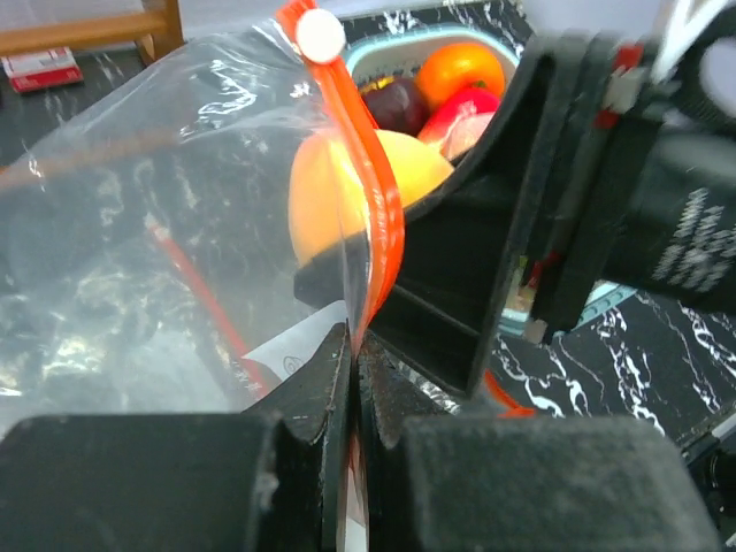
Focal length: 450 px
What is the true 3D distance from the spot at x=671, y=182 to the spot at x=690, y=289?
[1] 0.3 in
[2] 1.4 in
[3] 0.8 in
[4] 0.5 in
2
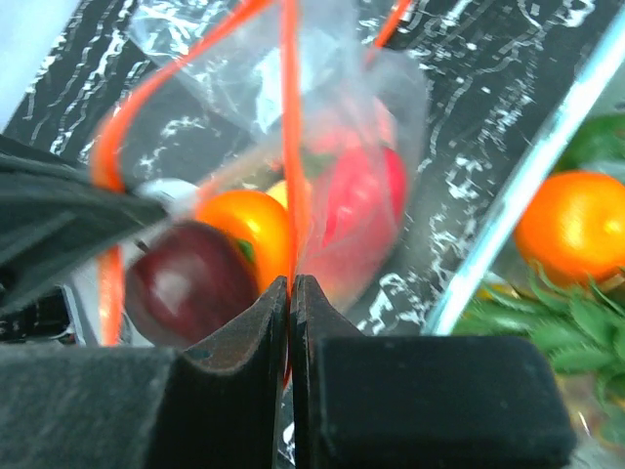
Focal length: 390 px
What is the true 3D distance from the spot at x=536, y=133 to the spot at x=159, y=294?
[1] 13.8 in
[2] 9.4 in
1
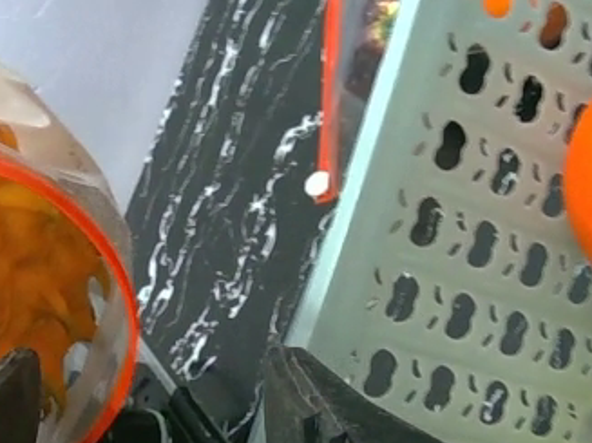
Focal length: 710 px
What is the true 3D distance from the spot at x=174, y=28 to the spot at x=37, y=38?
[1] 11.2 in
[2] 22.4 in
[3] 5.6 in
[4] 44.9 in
3
